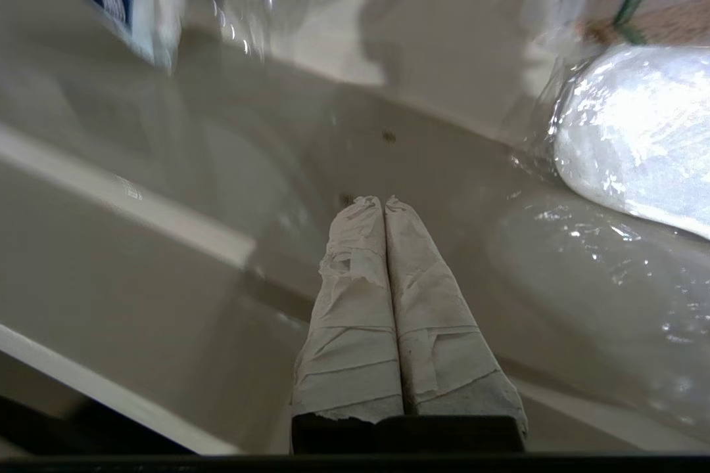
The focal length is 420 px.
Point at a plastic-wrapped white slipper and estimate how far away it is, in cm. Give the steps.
Pixel: (664, 131)
Endpoints: (658, 46), (658, 222)
Apparent size = 222 - 46 = 176 px
Real size ~ 8.1 cm
Distance from the camera = focal length * real size / apparent size = 420 * 8.1 / 176 = 19.3 cm
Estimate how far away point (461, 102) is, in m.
0.24
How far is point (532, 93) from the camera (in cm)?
22.0
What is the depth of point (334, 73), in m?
0.25
